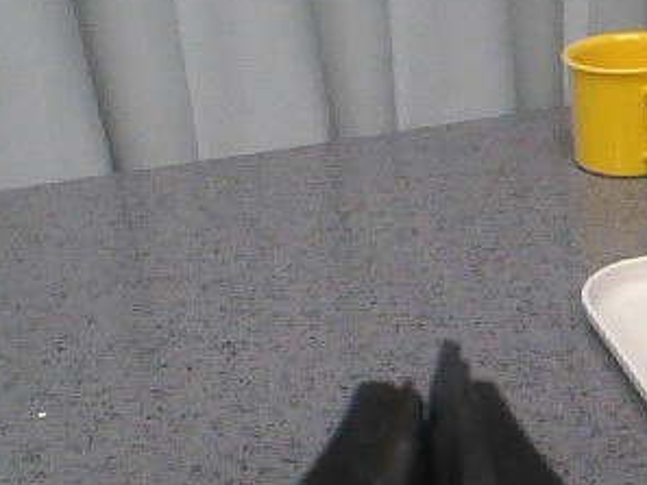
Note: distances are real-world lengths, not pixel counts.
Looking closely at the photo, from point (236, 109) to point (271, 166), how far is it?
4.6 centimetres

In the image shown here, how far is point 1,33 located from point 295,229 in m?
0.229

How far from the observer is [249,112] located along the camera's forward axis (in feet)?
2.365

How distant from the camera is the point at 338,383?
1.503ft

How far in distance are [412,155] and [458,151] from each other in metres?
0.030

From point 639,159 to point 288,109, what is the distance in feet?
0.792

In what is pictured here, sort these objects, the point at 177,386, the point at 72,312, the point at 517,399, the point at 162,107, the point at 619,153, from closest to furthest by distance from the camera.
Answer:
the point at 517,399 < the point at 177,386 < the point at 72,312 < the point at 619,153 < the point at 162,107

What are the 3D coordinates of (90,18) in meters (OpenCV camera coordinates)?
(-0.148, -0.144, 0.703)

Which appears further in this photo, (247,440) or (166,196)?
(166,196)

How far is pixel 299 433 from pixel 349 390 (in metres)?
0.034

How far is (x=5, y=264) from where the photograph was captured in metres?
0.620

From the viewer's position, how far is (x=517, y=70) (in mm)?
743

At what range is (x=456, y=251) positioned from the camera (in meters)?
0.559

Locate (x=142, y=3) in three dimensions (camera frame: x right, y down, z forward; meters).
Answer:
(-0.115, -0.154, 0.698)

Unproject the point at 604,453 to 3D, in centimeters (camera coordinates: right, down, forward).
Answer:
(10.4, 7.8, 39.0)

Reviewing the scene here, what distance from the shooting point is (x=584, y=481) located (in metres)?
0.378

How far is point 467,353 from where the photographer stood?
18.24 inches

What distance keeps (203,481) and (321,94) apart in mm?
373

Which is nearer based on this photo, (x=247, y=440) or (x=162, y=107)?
(x=247, y=440)

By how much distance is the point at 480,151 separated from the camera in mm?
685

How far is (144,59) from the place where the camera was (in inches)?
28.11

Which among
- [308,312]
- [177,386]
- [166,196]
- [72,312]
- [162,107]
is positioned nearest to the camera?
[177,386]

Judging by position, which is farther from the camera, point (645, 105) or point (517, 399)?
point (645, 105)
